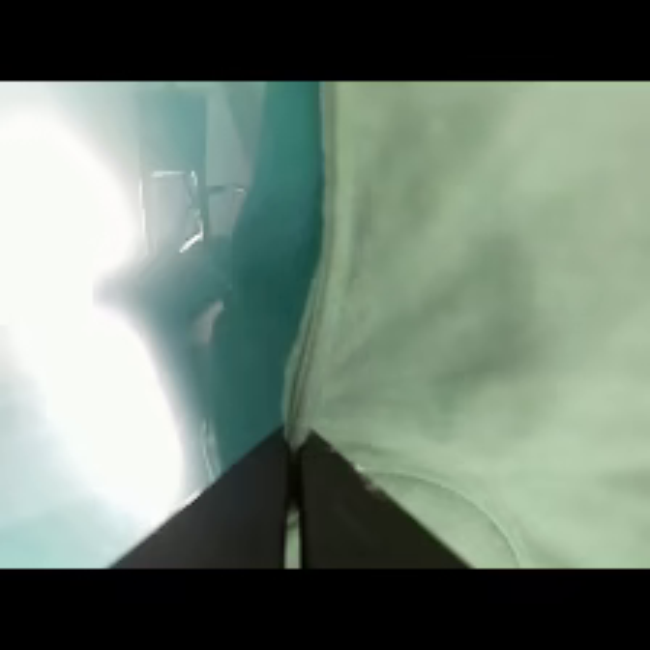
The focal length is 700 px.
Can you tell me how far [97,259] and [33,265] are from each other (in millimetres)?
19

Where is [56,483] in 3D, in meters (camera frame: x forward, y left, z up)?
(0.229, 0.081, -0.048)

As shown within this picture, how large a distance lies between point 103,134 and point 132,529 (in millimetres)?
129

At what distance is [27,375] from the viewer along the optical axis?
218mm

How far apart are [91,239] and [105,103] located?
0.040 metres

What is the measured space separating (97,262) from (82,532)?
0.093m

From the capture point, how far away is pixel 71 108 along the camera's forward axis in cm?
20.0

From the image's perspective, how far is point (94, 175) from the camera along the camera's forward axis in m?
0.205

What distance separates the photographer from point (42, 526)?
0.233 metres

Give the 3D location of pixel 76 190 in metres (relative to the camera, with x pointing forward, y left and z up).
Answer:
(0.206, 0.067, 0.043)

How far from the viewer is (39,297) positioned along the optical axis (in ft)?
0.696

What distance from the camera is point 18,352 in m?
0.216

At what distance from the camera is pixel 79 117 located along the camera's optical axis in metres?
0.201

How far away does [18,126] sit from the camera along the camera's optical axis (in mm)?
199

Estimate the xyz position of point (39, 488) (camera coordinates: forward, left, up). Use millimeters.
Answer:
(229, 87, -50)

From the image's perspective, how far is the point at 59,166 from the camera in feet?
0.667
